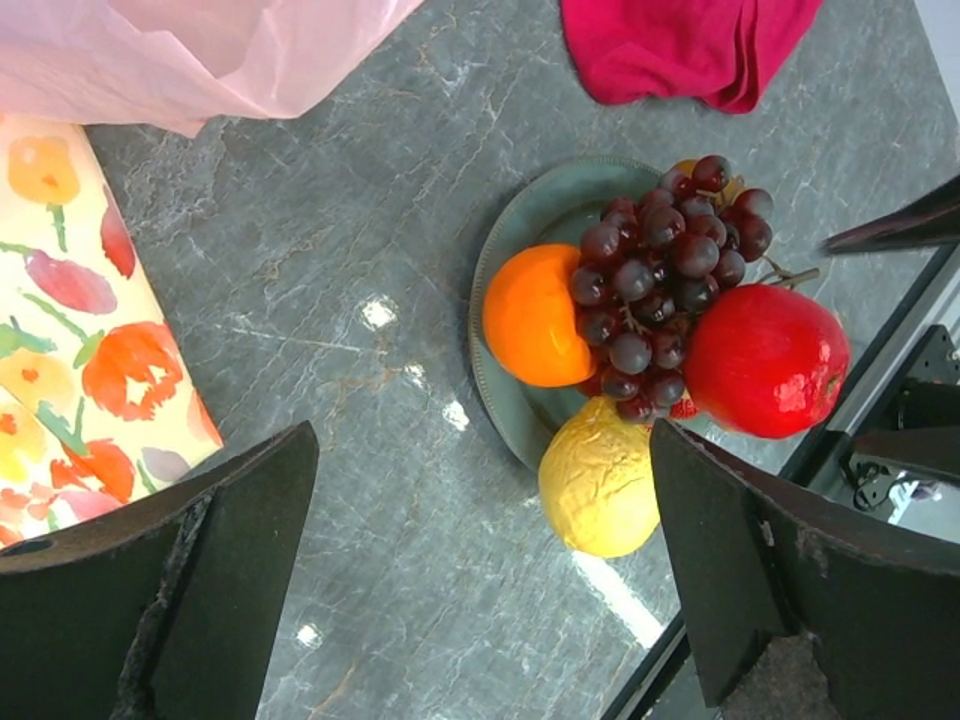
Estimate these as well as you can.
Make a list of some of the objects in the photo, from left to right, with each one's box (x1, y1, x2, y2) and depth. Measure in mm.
- floral cloth: [0, 116, 222, 549]; 254 mm
- green plate: [468, 156, 660, 472]; 368 mm
- orange fruit: [483, 244, 596, 387]; 293 mm
- yellow fruit: [538, 398, 658, 558]; 310 mm
- red cloth: [561, 0, 822, 112]; 413 mm
- dark grape bunch: [570, 156, 772, 423]; 287 mm
- red pomegranate: [684, 285, 850, 440]; 273 mm

